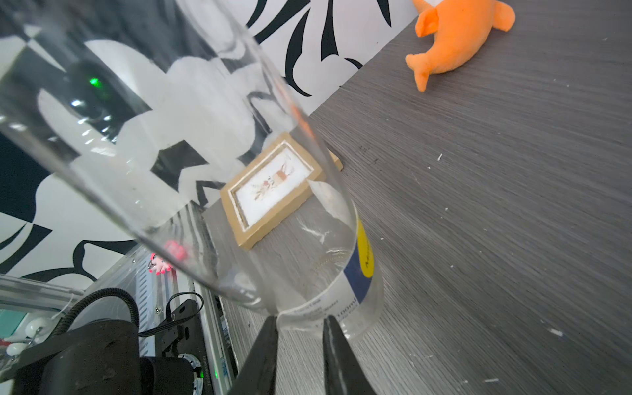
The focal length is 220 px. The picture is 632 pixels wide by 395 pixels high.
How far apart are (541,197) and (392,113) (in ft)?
0.650

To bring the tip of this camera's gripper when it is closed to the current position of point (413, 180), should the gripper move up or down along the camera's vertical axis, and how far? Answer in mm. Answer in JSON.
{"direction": "up", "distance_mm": 72}

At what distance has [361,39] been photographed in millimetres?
453

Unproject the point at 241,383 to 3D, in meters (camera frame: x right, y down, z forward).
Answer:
(-0.017, 0.047, 0.061)

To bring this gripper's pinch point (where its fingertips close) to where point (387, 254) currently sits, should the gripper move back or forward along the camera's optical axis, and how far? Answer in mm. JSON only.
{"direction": "forward", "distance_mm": 142}

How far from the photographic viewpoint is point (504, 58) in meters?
0.297

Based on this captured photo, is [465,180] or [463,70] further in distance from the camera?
[463,70]

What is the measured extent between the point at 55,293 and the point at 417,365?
0.620 metres

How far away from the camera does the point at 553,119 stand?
0.760 ft

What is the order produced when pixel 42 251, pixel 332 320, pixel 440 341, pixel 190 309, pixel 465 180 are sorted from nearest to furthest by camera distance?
1. pixel 332 320
2. pixel 440 341
3. pixel 465 180
4. pixel 190 309
5. pixel 42 251

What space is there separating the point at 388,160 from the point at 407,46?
0.253 metres

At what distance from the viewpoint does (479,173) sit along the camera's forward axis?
0.238m

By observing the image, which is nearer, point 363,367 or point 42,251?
point 363,367

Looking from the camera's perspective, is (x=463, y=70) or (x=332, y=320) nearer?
(x=332, y=320)

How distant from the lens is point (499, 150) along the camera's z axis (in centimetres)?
24.0

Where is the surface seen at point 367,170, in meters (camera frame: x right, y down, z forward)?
(0.087, -0.036, 0.304)

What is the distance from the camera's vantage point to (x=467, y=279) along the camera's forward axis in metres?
0.197

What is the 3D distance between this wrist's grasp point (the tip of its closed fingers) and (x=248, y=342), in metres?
0.204

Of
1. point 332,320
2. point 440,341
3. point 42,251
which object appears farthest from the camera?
point 42,251

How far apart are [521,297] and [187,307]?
0.369 m

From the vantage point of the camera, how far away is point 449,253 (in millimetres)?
213

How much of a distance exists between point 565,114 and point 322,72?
362 millimetres

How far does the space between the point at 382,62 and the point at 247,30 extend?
0.246 metres

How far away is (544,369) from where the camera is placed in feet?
0.506

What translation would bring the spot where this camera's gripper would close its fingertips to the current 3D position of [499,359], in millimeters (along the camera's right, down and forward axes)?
(145, 61, 70)

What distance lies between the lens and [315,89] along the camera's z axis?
0.467m

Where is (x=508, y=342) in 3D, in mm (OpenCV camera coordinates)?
(155, 102, 167)
